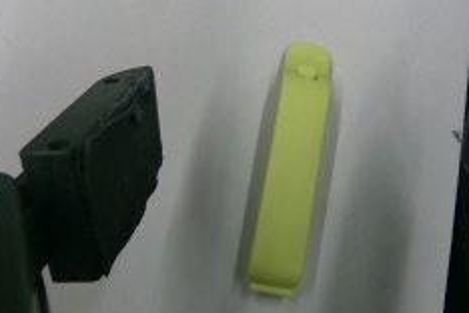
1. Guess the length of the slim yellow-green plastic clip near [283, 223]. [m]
0.068 meters
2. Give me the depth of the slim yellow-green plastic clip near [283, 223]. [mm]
112 millimeters
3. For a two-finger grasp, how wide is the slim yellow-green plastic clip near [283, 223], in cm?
1.3 centimeters
